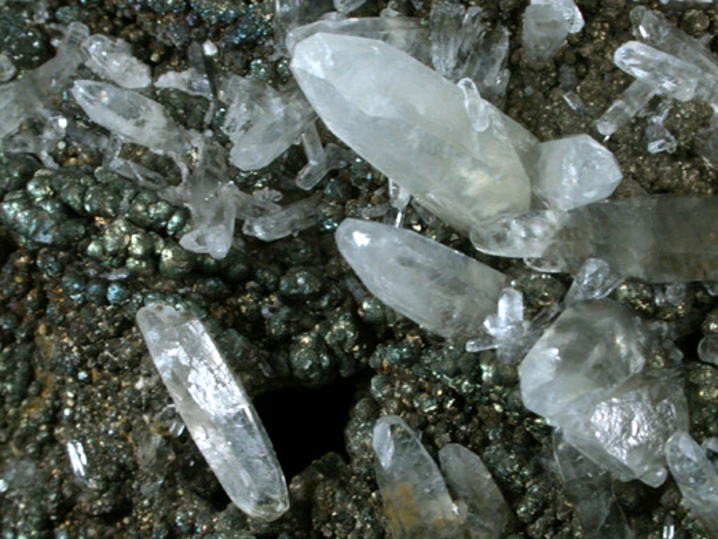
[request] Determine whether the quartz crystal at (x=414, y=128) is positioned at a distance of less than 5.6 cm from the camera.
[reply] no
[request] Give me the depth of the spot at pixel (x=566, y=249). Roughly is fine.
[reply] 8 cm
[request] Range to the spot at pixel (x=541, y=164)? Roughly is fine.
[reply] 8 cm
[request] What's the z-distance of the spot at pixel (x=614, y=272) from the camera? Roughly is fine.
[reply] 8 cm
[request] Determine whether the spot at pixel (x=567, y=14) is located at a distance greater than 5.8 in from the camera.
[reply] no
